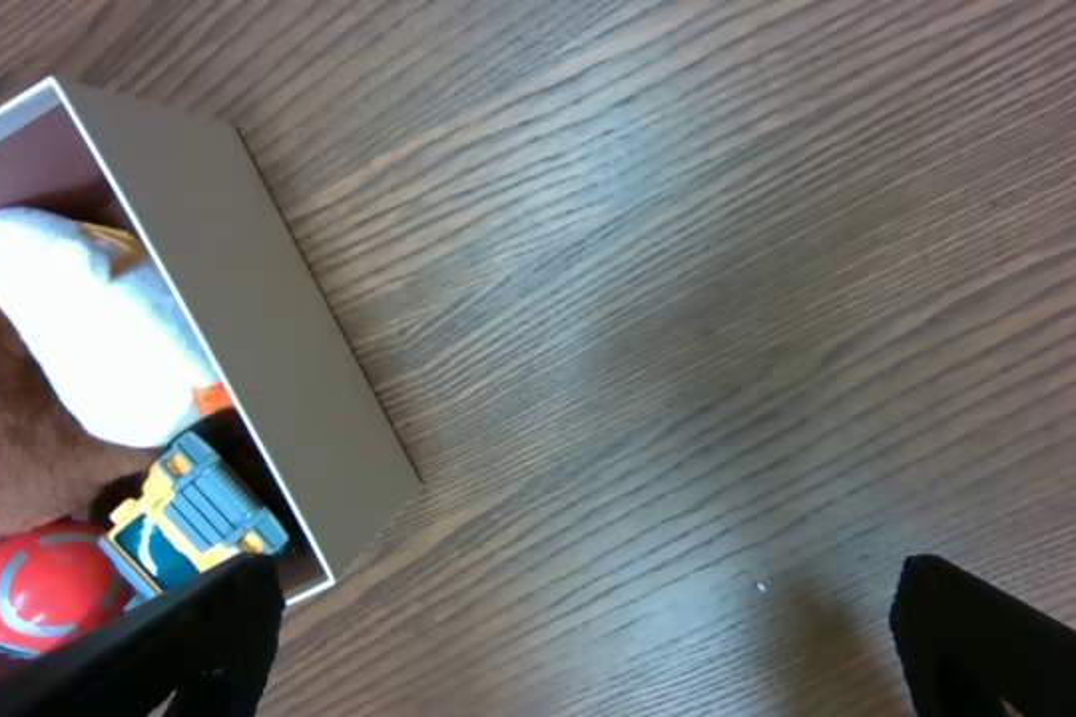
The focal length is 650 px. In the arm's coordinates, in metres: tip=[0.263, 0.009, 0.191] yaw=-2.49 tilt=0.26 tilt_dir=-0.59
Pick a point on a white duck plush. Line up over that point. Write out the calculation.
White duck plush: at (74, 285)
Spot straight below the gripper: (616, 350)
Offset right in the picture ~ -0.202 m
Offset up in the picture ~ 0.032 m
Picture right, in the arm's axes = (cos(yaw), sin(yaw)) = (cos(-2.49), sin(-2.49)) = (-0.795, -0.606)
Picture up, in the arm's axes = (-sin(yaw), cos(yaw)) = (0.606, -0.795)
Move = offset right * picture right + offset up * picture up = -0.202 * (-0.795, -0.606) + 0.032 * (0.606, -0.795) = (0.180, 0.097) m
Goal = tip + move = (0.263, 0.009) + (0.180, 0.097) = (0.443, 0.106) m
Distance to move = sqrt(0.180**2 + 0.097**2) = 0.204 m
Already lined up (within 0.02 m)? 0.204 >= 0.02, so no
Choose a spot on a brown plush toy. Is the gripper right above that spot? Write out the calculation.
Brown plush toy: at (30, 467)
Spot straight below the gripper: (616, 350)
Offset right in the picture ~ -0.243 m
Offset up in the picture ~ -0.045 m
Picture right, in the arm's axes = (cos(yaw), sin(yaw)) = (cos(-2.49), sin(-2.49)) = (-0.795, -0.606)
Picture up, in the arm's axes = (-sin(yaw), cos(yaw)) = (0.606, -0.795)
Move = offset right * picture right + offset up * picture up = -0.243 * (-0.795, -0.606) + (-0.045) * (0.606, -0.795) = (0.166, 0.183) m
Goal = tip + move = (0.263, 0.009) + (0.166, 0.183) = (0.429, 0.192) m
Distance to move = sqrt(0.166**2 + 0.183**2) = 0.247 m
Lined up (within 0.02 m)? 0.247 >= 0.02, so no
